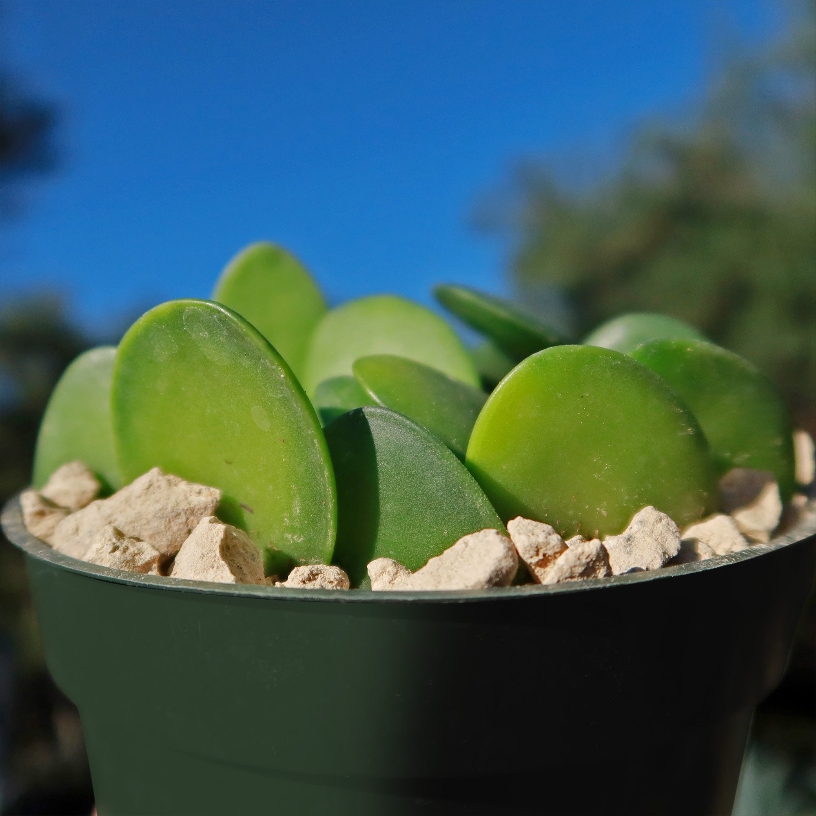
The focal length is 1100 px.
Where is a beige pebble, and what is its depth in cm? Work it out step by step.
Position in the image: (142, 513)
Opposite edges: (54, 534), (220, 495)
Span in the image = sqrt((220 - 54)**2 + (534 - 495)**2) = 171 px
True span ~ 2.1 cm
Distance = focal length * true span / span in the image = 1100 * 2.1 / 171 = 13.5 cm
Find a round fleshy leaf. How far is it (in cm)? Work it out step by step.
Position in the image: (225, 424)
Opposite edges: (137, 321), (330, 556)
Span in the image = sqrt((330 - 137)**2 + (556 - 321)**2) = 304 px
True span ~ 3.6 cm
Distance = focal length * true span / span in the image = 1100 * 3.6 / 304 = 13.0 cm
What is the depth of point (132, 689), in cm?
12.4
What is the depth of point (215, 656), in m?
0.12
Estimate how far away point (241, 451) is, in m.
0.13
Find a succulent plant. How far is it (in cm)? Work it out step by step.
Position in the image: (411, 414)
Opposite edges: (51, 403), (788, 431)
Span in the image = sqrt((788 - 51)**2 + (431 - 403)**2) = 738 px
True span ~ 8.9 cm
Distance = focal length * true span / span in the image = 1100 * 8.9 / 738 = 13.3 cm
